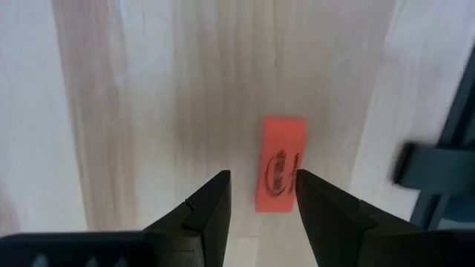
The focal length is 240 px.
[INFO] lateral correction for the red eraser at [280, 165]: right
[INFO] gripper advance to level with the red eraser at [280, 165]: 1.6 centimeters
